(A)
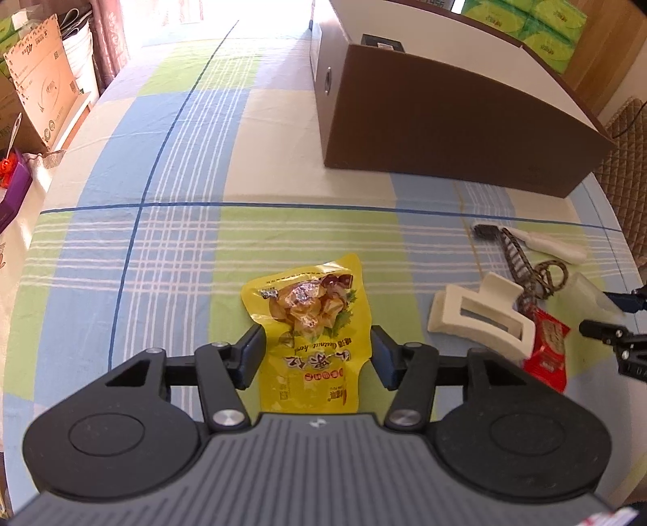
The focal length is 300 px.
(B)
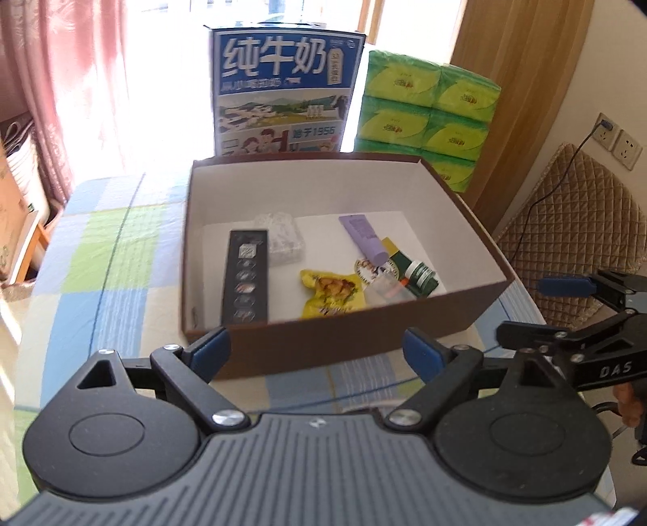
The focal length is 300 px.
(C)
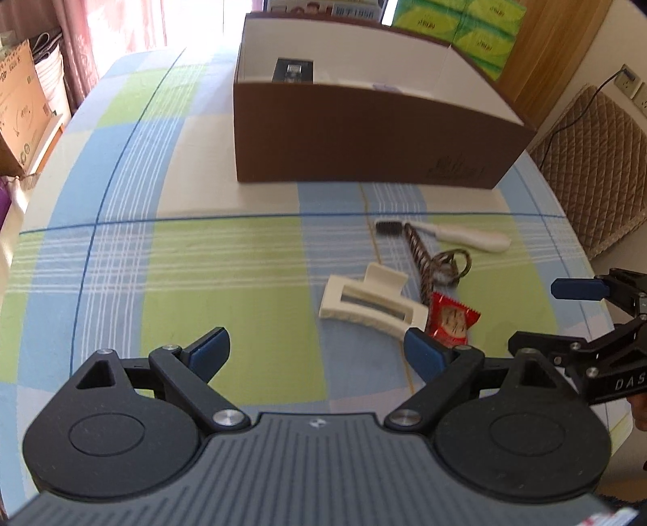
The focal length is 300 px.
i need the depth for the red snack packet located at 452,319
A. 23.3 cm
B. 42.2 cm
A. 23.3 cm
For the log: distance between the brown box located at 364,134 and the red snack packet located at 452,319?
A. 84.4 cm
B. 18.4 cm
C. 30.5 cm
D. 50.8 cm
B. 18.4 cm
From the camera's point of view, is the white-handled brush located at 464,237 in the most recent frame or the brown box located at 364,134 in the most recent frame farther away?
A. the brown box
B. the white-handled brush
B. the white-handled brush
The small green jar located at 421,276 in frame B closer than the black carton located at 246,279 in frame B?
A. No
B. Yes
A. No
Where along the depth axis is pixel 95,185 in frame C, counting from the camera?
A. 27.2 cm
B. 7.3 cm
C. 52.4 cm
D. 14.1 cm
A. 27.2 cm
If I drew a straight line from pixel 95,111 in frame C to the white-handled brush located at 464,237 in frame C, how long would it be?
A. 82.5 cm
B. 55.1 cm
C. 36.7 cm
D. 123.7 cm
B. 55.1 cm
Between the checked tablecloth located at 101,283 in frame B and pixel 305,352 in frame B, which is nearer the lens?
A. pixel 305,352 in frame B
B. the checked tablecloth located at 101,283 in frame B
A. pixel 305,352 in frame B
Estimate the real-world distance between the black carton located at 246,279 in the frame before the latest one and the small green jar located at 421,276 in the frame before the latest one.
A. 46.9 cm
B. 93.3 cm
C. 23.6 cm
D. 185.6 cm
C. 23.6 cm
